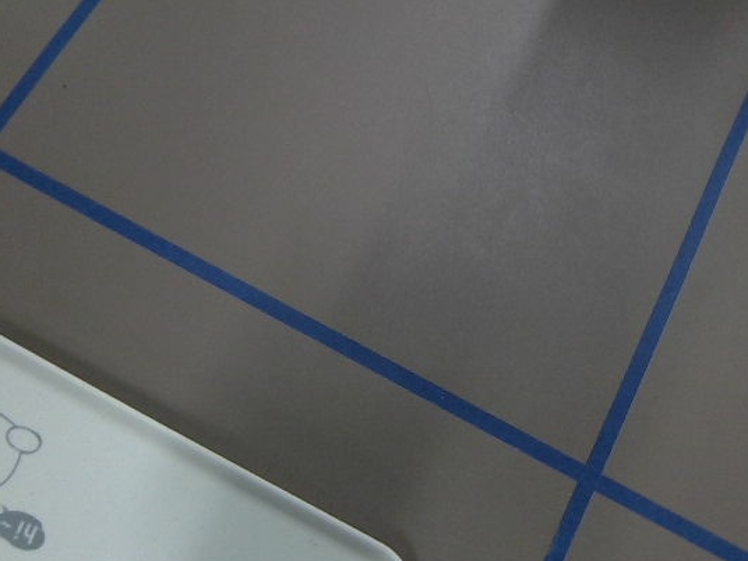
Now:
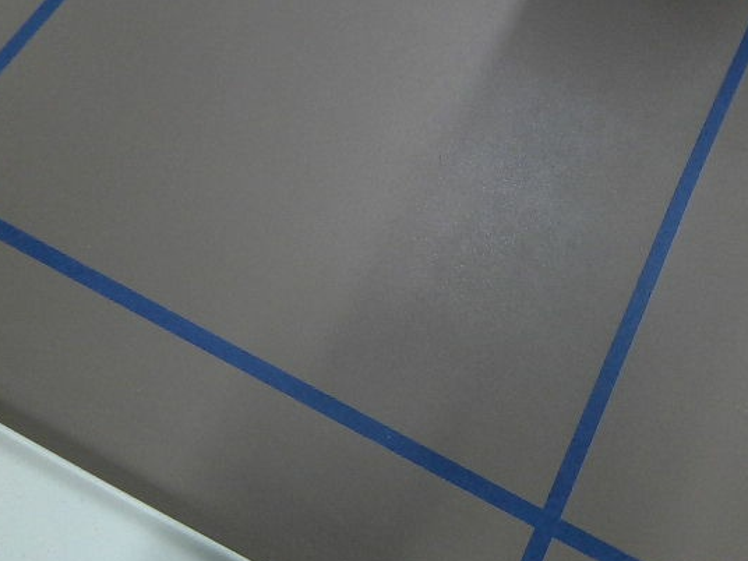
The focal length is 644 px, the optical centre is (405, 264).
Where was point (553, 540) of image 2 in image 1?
[595, 494]
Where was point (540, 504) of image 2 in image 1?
[582, 460]
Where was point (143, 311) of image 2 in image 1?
[207, 276]
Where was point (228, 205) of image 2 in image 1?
[284, 175]
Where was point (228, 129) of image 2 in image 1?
[282, 100]
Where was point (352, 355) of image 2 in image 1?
[405, 318]
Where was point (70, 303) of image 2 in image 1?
[139, 268]
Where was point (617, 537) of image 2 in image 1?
[655, 491]
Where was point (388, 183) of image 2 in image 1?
[437, 153]
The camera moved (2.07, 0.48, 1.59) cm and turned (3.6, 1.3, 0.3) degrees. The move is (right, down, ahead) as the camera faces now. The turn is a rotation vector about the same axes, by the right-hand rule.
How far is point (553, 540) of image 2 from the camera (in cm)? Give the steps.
Same point in image 1: (595, 494)
Lens distortion: small
Without the rotation = (595, 494) rotated by (-3.6, -1.3, -0.3) degrees = (585, 538)
Shift in x = 585 - 553 = 32 px
Pixels from centre = 585 - 405 = 180 px
Depth = (focal length * move right - pixels from centre * move ahead) / shift = (644 * 2.07 - 180 * 1.59) / 32 = (1333.08 - 286.2) / 32 = 1046.88 / 32 = 32.7 cm
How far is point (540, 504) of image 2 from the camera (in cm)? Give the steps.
Same point in image 1: (582, 460)
Lens distortion: small
Without the rotation = (582, 460) rotated by (-3.6, -1.3, -0.3) degrees = (571, 503)
Shift in x = 571 - 540 = 31 px
Pixels from centre = 571 - 405 = 166 px
Depth = (focal length * move right - pixels from centre * move ahead) / shift = (644 * 2.07 - 166 * 1.59) / 31 = (1333.08 - 263.94) / 31 = 1069.14 / 31 = 34.5 cm
